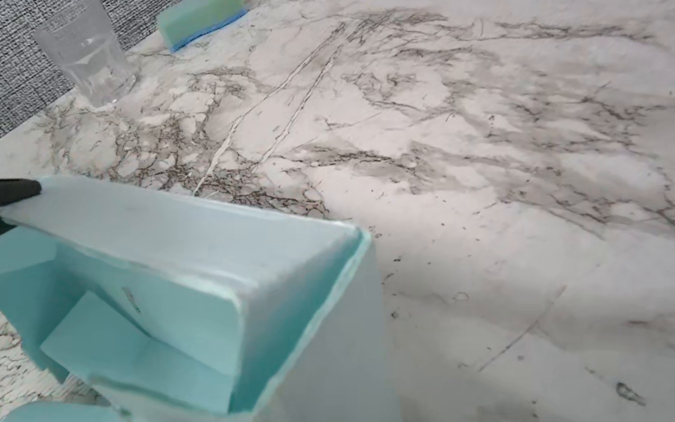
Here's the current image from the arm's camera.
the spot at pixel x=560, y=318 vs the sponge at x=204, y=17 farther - the sponge at x=204, y=17
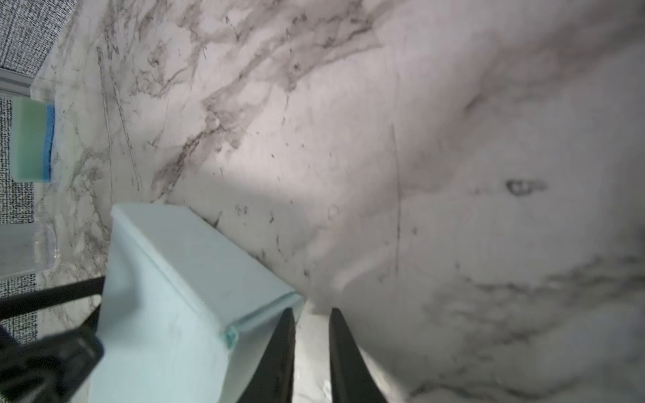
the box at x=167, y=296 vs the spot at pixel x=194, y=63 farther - the spot at pixel x=194, y=63
